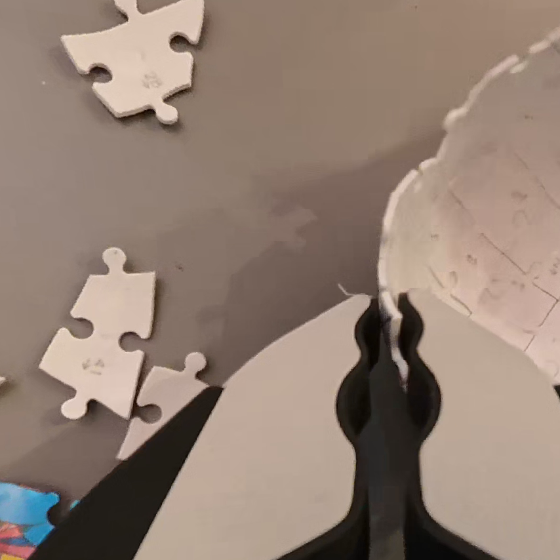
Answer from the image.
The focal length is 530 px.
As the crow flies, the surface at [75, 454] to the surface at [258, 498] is 9.5 centimetres.
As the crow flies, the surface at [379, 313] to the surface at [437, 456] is 5.3 centimetres.
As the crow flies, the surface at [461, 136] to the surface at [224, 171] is 7.0 centimetres.
